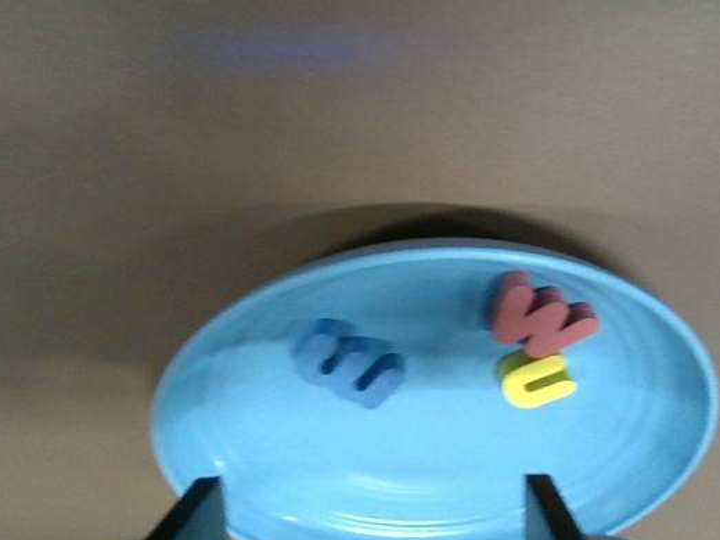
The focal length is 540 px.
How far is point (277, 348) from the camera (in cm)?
18.2
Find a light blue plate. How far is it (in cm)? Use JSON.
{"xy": [436, 496], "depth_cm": 24.5}
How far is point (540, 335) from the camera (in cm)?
17.2
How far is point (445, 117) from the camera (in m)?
0.14
